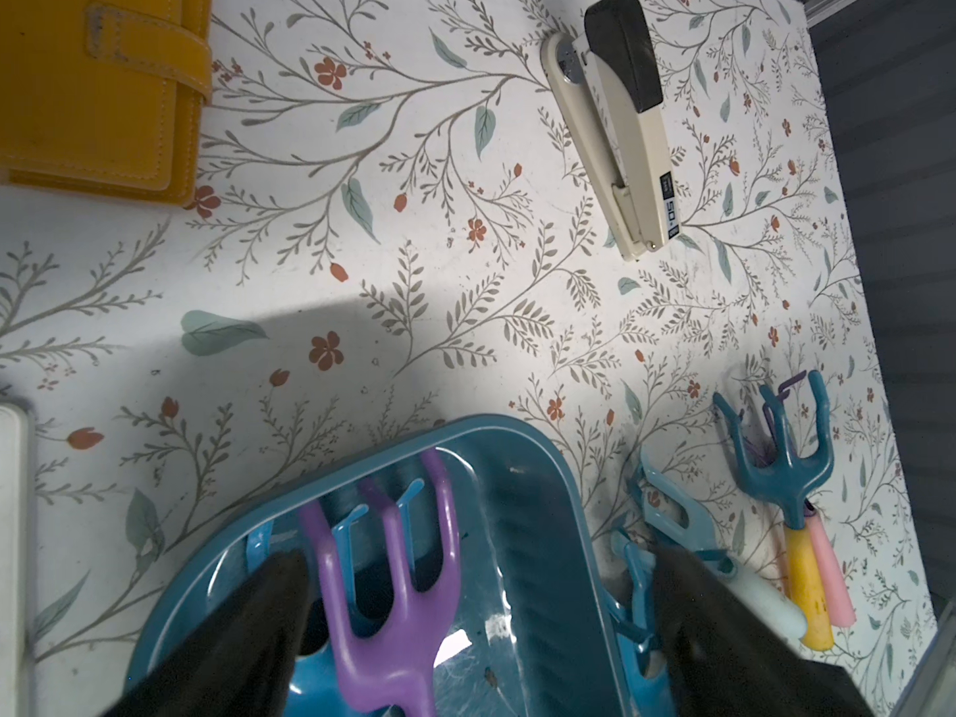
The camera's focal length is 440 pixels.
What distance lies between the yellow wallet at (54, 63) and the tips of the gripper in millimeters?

Roughly 208 millimeters.

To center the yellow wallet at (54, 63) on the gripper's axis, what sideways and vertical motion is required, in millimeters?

Left 147 millimeters; up 94 millimeters.

